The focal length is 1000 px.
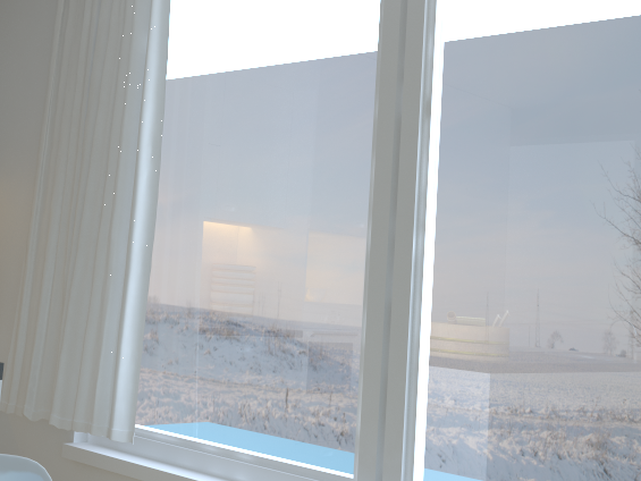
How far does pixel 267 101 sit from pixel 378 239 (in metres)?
0.71

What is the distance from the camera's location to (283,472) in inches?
127

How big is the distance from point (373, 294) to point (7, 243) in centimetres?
190

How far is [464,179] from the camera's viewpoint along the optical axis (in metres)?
2.92

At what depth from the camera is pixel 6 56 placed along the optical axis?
4.37 meters

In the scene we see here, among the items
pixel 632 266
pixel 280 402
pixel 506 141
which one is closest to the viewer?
pixel 632 266

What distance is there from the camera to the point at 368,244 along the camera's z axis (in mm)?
3102

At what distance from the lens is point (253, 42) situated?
3.51m

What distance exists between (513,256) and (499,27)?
65cm

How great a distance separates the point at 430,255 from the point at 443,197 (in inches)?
6.8

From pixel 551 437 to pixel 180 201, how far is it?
1609mm

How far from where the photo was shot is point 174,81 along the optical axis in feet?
12.3

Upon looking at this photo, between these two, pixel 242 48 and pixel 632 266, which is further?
pixel 242 48

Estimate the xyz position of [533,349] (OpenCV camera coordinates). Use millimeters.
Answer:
(559, 285, 2751)

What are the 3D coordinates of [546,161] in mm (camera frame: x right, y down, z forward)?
(606, -215, 2766)

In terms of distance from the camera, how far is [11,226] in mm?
4208

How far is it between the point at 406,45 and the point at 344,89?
0.28 meters

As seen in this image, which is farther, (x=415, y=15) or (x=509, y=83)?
(x=415, y=15)

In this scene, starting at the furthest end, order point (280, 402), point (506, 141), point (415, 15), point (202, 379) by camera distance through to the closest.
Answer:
point (202, 379) → point (280, 402) → point (415, 15) → point (506, 141)

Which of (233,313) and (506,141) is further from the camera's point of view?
(233,313)

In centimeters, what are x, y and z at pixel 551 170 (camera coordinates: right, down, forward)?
(62, -19, 275)

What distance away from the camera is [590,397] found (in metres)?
2.65

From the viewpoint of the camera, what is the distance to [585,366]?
8.72ft
